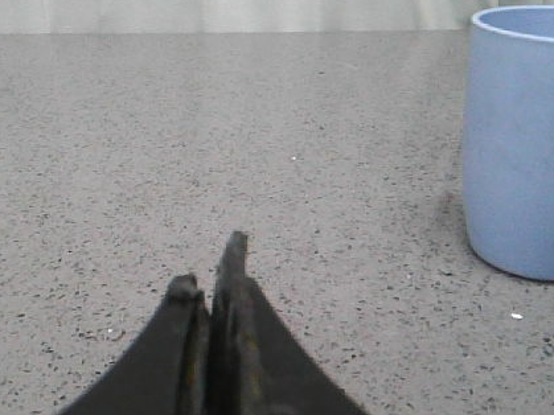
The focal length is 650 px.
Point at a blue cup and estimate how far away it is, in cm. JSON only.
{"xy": [553, 118], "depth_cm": 24.2}
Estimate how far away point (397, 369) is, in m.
0.231
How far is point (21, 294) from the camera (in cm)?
27.7
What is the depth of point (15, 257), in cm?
30.5
